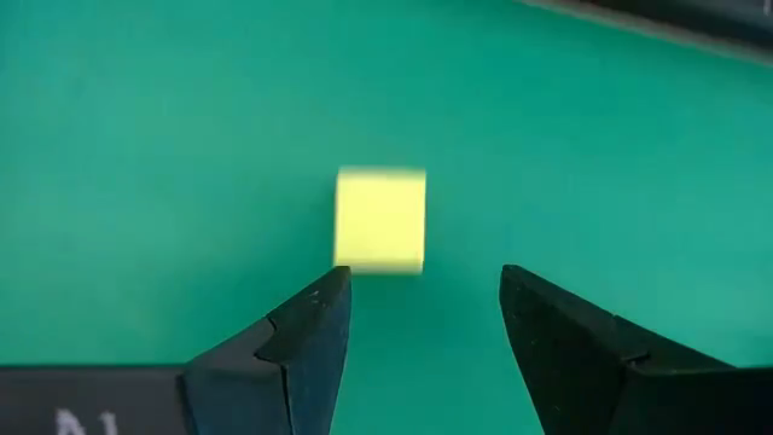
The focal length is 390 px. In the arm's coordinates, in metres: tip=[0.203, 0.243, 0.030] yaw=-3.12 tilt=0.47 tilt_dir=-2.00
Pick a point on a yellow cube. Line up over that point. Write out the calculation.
Yellow cube: pixel (381, 220)
Going straight down, the gripper lands at: (398, 281)
Offset right in the picture ≈ -0.009 m
Offset up in the picture ≈ 0.021 m
Picture right, in the arm's axes = (cos(yaw), sin(yaw)) = (cos(-3.12), sin(-3.12)) = (-1.000, -0.022)
Picture up, in the arm's axes = (-sin(yaw), cos(yaw)) = (0.022, -1.000)
Move = offset right × picture right + offset up × picture up = -0.009 × (-1.000, -0.022) + 0.021 × (0.022, -1.000) = (0.009, -0.021) m
Goal = tip + move = (0.203, 0.243) + (0.009, -0.021) = (0.212, 0.222) m
Distance to move = √(0.009² + (-0.021)²) = 0.023 m
Lined up to begin with (within 0.02 m)? 0.023 ≥ 0.02, so no
